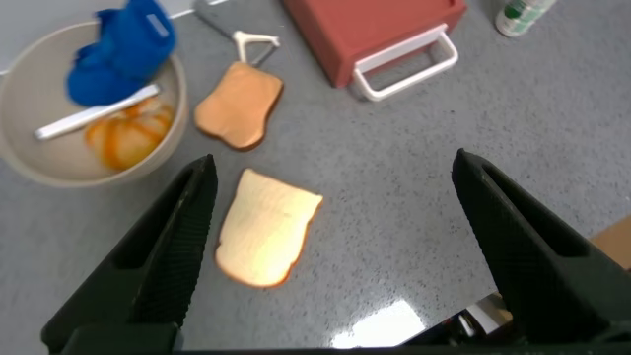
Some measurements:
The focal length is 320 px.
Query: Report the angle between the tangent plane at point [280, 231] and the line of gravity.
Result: 89°
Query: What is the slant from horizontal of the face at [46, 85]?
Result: 64°
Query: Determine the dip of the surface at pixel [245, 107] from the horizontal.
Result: 2°
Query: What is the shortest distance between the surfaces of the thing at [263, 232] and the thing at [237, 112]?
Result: 27 millimeters
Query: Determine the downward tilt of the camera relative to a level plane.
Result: 75°
